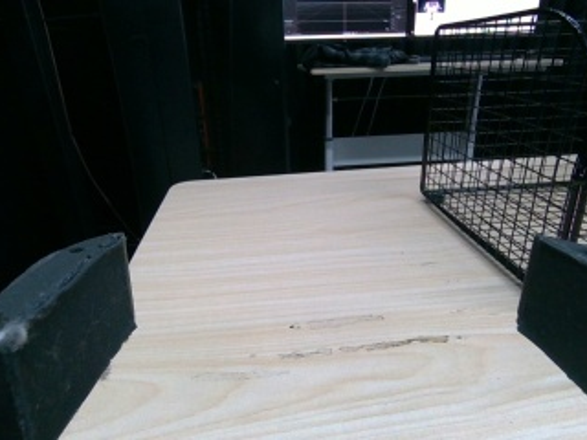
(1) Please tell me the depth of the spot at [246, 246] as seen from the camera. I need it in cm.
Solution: 33.6 cm, roughly.
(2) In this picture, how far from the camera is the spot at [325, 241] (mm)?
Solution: Roughly 340 mm from the viewpoint.
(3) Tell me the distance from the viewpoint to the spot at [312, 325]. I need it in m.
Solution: It's roughly 0.236 m from the lens.
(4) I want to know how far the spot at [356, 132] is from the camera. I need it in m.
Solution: Somewhere near 2.026 m.
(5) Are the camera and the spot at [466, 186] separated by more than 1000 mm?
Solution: no
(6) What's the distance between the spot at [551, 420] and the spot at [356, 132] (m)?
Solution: About 1.941 m apart.
